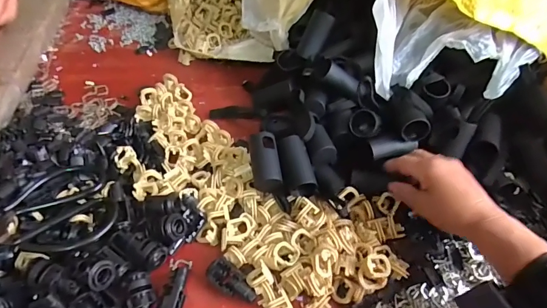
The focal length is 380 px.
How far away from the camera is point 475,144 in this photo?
0.424m

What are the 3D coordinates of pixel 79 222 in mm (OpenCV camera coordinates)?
(-200, 70, 379)

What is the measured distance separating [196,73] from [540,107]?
0.440 metres

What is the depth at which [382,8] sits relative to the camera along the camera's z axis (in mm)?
415

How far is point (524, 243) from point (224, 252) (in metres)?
0.268

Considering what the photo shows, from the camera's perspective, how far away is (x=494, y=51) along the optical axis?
43.6 cm

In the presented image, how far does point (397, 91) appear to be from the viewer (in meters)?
0.453

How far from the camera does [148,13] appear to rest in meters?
0.631

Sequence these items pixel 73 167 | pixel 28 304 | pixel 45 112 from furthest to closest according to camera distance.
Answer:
pixel 45 112 → pixel 73 167 → pixel 28 304

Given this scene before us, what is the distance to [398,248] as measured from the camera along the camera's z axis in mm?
392

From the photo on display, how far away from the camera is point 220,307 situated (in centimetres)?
36.1

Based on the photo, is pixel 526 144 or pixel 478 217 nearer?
pixel 478 217

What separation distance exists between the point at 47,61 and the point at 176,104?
0.225m

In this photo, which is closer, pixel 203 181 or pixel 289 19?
pixel 203 181

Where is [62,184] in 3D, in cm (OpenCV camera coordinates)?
(-22.8, 3.4, 40.0)

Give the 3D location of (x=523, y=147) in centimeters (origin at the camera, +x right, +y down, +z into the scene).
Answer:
(29.0, -0.7, 44.5)

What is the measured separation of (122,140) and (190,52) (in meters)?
0.179

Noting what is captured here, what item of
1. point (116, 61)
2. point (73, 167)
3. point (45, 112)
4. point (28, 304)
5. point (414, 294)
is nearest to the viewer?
point (28, 304)

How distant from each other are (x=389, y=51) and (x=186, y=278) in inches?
13.11

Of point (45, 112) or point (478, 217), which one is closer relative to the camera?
point (478, 217)

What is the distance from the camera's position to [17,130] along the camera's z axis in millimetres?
447

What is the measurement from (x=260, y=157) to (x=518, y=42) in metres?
0.323

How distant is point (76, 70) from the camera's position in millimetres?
552
